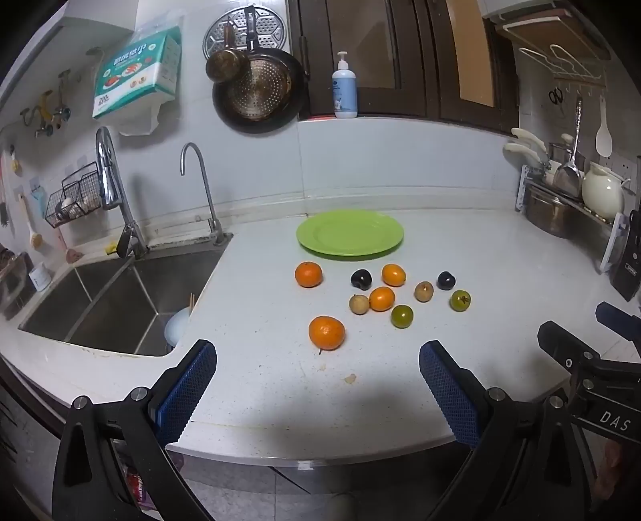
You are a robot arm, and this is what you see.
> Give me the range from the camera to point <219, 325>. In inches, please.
12.4 inches
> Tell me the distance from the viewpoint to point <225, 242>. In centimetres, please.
56.0 centimetres
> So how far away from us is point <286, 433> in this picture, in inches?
7.4 inches
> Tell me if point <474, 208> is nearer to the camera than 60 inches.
yes
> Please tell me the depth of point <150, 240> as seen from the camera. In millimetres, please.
630 millimetres
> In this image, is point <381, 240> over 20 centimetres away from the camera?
yes
